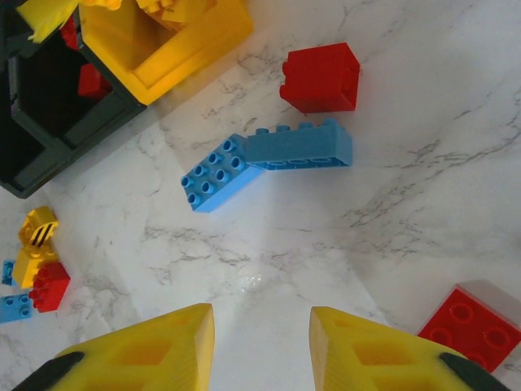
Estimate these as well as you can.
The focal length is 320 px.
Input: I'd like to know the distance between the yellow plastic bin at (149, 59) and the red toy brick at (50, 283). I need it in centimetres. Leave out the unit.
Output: 28
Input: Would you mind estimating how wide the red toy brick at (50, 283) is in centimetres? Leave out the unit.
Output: 4
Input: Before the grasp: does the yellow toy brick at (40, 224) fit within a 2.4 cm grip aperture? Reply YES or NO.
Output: NO.
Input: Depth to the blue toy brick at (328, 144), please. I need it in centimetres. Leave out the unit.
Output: 19
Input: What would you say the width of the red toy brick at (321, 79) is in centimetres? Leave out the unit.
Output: 5
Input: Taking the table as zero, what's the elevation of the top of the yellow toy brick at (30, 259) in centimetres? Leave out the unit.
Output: 3
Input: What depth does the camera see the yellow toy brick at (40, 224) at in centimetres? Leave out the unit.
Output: 39
